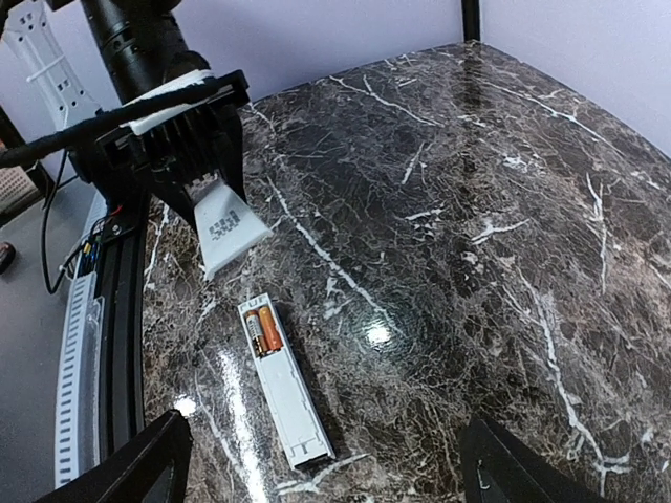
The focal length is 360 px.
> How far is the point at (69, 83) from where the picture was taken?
33.9 centimeters.
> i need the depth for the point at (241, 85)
Roughly 19.7 centimeters.
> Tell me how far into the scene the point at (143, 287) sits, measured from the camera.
The camera is 37.8 centimeters from the point at (143, 287).
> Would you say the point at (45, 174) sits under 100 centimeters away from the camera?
Yes.
